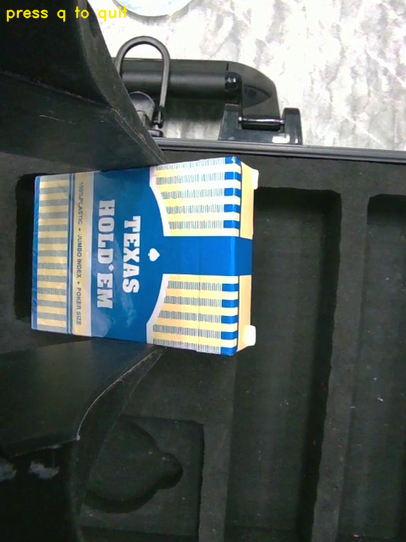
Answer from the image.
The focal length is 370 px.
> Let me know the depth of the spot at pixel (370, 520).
18.8 cm
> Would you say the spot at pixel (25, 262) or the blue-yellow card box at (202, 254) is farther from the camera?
the spot at pixel (25, 262)
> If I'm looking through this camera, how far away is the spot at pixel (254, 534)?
18.6 cm
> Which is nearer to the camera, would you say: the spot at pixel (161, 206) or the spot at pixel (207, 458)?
the spot at pixel (161, 206)
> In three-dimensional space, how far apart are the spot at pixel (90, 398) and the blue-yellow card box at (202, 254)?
6.0 cm
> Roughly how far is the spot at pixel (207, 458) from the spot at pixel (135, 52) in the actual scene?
21.9 cm
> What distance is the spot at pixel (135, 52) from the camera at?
21.0 cm
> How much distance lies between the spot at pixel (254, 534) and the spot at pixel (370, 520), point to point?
6.1 cm
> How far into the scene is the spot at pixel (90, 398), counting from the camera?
7.5 cm
